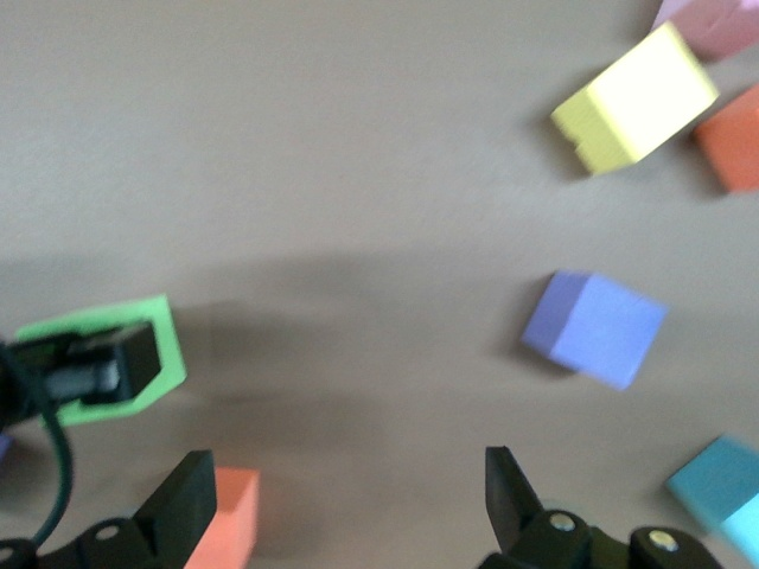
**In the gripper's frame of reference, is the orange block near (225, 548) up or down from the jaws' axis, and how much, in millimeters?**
The gripper's vertical error to the orange block near (225, 548), expressed in its own frame, is 129mm down.

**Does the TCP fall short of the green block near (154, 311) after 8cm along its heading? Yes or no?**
Yes.

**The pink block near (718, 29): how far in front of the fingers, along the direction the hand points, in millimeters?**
Something like 176mm.

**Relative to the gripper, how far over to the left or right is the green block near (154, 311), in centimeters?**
For the green block near (154, 311): 16.2cm left.

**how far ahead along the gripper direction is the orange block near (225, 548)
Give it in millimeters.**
125mm forward.

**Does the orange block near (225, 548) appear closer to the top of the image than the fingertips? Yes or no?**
No.

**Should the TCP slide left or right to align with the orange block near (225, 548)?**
Hmm, left.

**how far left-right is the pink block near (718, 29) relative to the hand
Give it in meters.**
0.245m right to line up with the pink block near (718, 29).

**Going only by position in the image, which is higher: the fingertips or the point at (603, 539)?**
The fingertips are higher in the image.

